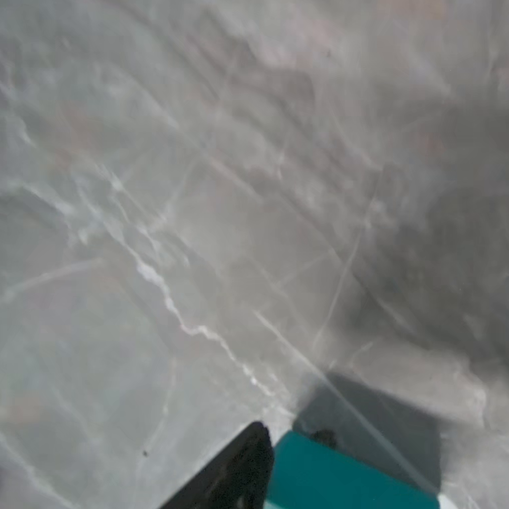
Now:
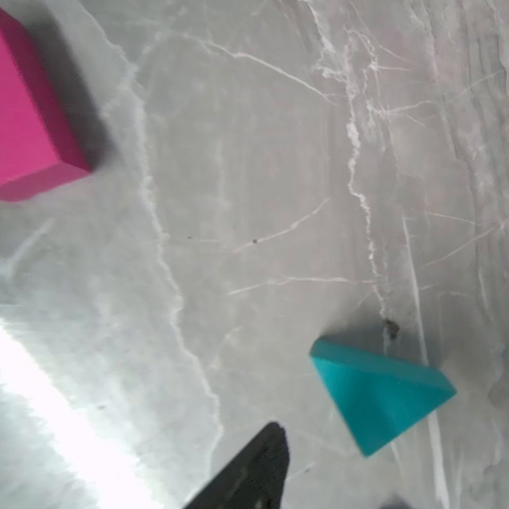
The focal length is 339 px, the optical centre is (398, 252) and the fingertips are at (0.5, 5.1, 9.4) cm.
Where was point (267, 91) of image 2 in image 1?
[53, 305]
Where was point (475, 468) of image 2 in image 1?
out of view
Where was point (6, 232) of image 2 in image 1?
out of view
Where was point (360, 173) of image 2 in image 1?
[183, 307]
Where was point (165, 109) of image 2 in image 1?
out of view
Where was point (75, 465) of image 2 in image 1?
out of view
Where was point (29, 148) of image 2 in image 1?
out of view
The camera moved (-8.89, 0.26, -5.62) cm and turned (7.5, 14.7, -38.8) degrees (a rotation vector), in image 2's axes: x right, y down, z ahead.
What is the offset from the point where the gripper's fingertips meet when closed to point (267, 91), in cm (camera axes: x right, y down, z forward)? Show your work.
Same point in image 1: (53, 305)
Lens distortion: small
With the camera's turn undone = (53, 305) rotated by (-7.5, -14.7, 38.8) degrees = (-126, 27)
Disparity in x = -126 - 267 = -393 px
Pixels from centre = -126 - 398 = -524 px
Depth = (focal length * move right - pixels from centre * move ahead) / disparity = (339 * (-8.89) - (-524) * (-5.62)) / (-393) = (-3013.71 - 2944.88) / (-393) = -5958.59 / (-393) = 15.2 cm
Right of the camera ~ -5.9 cm
Down from the camera ~ -6.7 cm
From the fingertips = (right, down, depth) - fingertips = (-5.9, -6.7, 15.2) - (0.5, 5.1, 9.4) = (-6.4, -11.8, 5.8) cm
Is that point where the fingertips would close? no
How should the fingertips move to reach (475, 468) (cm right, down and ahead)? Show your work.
Same point in image 1: out of view, so can't triangulate
Depth by eye ~ 16.2 cm
Right of the camera ~ 3.7 cm
Down from the camera ~ 9.7 cm
From the fingertips = (right, down, depth) - fingertips = (3.7, 9.7, 16.2) - (0.5, 5.1, 9.4) = (3.2, 4.6, 6.8) cm
Is that point where the fingertips would close? no
